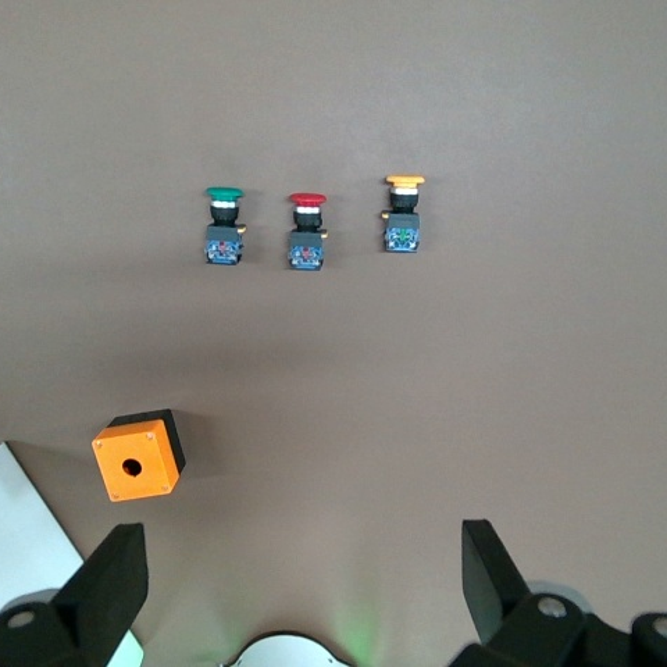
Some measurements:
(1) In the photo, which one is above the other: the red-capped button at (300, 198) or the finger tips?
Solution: The red-capped button at (300, 198) appears above the finger tips in the photo.
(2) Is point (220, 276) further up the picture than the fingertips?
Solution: Yes.
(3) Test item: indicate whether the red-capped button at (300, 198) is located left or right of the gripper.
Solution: Left, judging by the image.
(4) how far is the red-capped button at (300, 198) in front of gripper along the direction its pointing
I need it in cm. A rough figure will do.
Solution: 40cm ahead.
